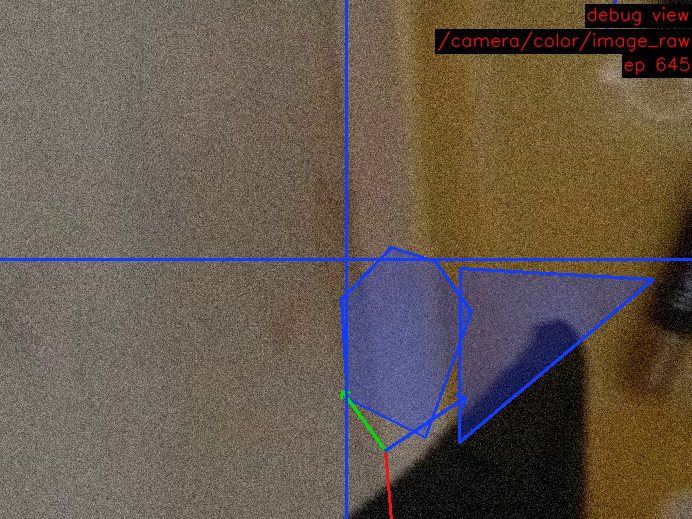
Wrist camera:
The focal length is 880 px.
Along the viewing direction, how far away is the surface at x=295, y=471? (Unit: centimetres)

18.7 centimeters

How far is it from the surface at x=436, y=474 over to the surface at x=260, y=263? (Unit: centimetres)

11.3 centimeters

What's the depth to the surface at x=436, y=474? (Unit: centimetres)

6.9 centimeters

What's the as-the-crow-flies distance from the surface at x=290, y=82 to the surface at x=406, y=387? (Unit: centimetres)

6.5 centimeters

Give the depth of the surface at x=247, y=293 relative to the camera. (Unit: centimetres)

18.0 centimeters

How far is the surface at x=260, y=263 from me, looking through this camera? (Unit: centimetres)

17.9 centimeters

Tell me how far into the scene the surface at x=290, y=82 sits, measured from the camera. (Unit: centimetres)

17.2 centimeters

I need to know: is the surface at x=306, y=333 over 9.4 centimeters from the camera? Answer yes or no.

Yes

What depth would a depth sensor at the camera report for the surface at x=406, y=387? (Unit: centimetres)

18.2 centimeters

